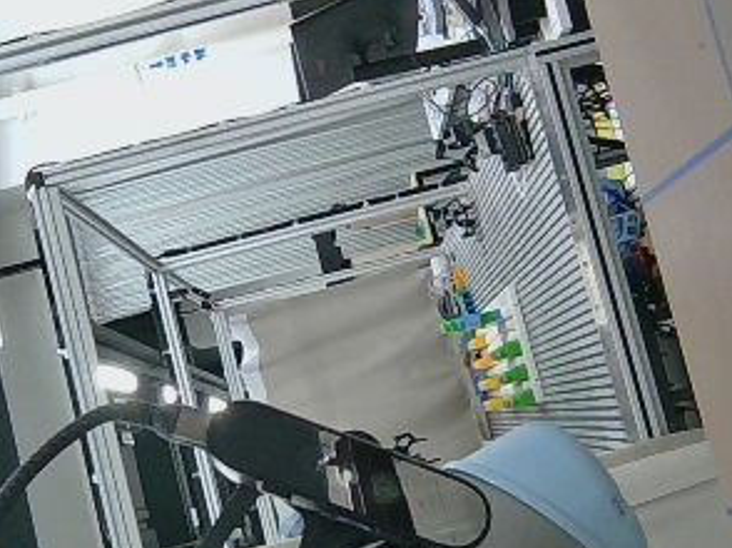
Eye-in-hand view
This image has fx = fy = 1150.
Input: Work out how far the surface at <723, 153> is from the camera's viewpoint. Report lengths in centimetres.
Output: 115.2
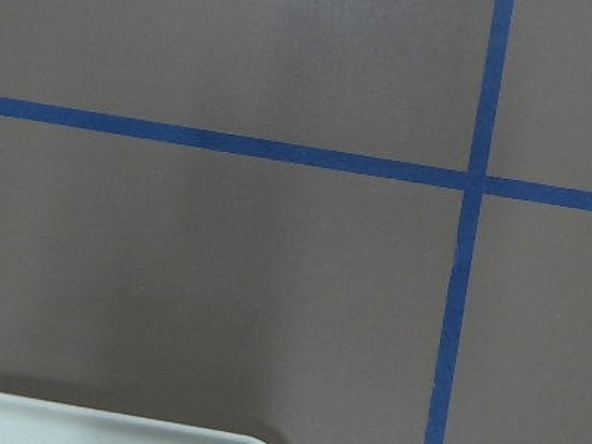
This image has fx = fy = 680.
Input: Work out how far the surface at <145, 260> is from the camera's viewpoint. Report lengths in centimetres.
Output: 36.2
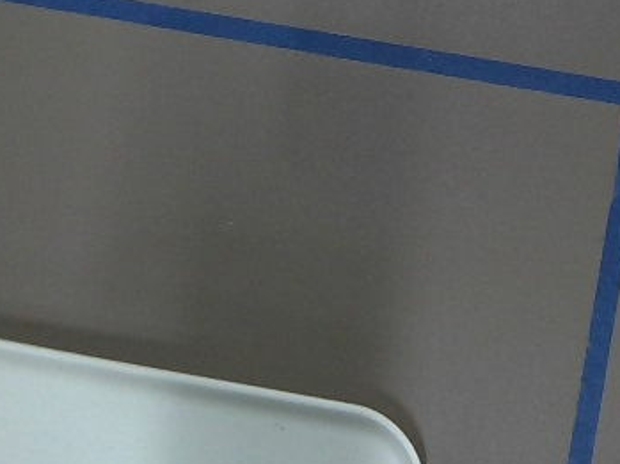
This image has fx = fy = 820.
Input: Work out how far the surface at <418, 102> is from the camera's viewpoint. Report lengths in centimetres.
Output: 34.9
